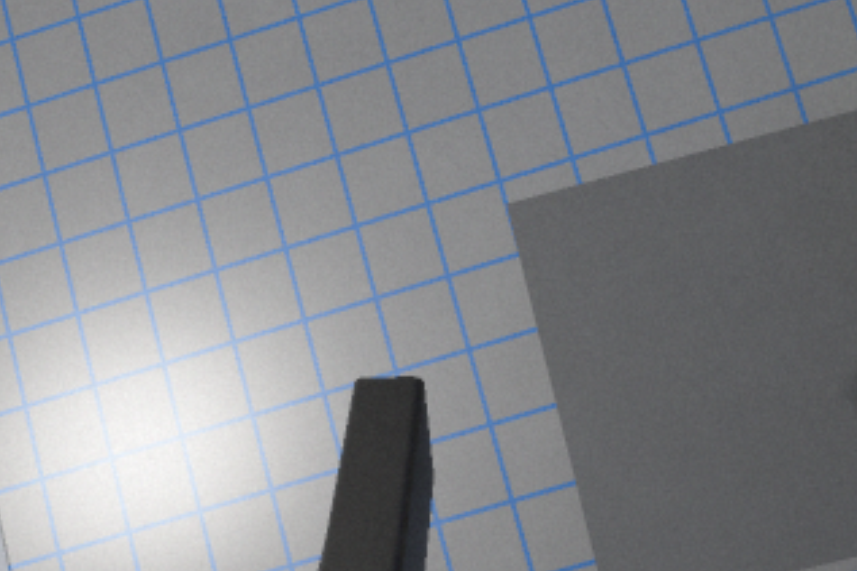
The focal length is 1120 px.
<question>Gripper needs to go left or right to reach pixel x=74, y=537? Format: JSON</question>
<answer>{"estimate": "left"}</answer>
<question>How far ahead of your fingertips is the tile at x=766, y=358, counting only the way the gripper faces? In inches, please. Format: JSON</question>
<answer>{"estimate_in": 3.0}</answer>
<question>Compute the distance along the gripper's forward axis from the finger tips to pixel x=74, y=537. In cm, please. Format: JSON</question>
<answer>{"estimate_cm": 6.3}</answer>
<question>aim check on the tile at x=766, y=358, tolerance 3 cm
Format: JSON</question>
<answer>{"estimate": false}</answer>
